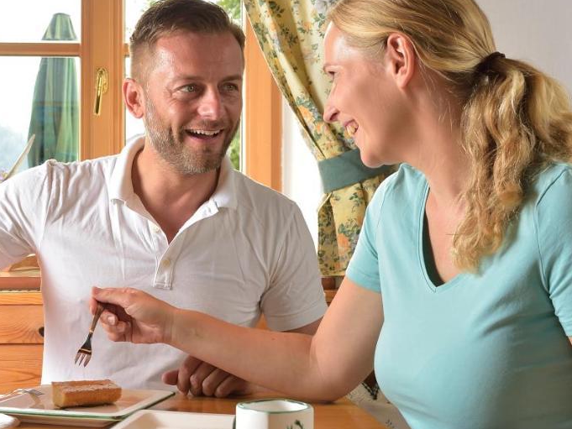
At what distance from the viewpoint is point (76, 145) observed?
3.21 meters

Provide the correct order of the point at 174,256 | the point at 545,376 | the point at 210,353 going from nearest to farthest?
the point at 545,376 < the point at 210,353 < the point at 174,256

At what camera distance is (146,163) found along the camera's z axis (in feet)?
6.82

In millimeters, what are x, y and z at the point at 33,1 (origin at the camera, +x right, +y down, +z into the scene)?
(-813, -688, 3202)

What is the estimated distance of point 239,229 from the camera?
2.04 meters

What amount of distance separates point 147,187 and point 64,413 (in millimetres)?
763

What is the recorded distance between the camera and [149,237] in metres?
1.97

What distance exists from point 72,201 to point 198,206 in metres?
0.26

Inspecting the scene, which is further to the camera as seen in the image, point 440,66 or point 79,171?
point 79,171

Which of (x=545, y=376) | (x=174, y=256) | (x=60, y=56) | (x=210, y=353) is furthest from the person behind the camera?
(x=60, y=56)

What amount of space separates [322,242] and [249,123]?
54 centimetres

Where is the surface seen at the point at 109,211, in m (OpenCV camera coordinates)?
(-0.35, -0.01, 1.99)

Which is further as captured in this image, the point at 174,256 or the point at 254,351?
the point at 174,256

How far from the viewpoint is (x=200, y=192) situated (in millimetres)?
2079

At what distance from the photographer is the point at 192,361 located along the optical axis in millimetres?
1664

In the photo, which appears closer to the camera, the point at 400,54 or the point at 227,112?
the point at 400,54

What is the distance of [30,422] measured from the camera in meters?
1.40

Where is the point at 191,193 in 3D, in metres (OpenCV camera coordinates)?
(-0.20, -0.04, 2.07)

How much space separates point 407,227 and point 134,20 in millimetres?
1957

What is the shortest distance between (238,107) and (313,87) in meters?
1.00

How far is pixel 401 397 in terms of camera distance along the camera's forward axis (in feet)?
4.89

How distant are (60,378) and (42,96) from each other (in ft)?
4.72

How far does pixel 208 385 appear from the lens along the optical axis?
1.63 metres
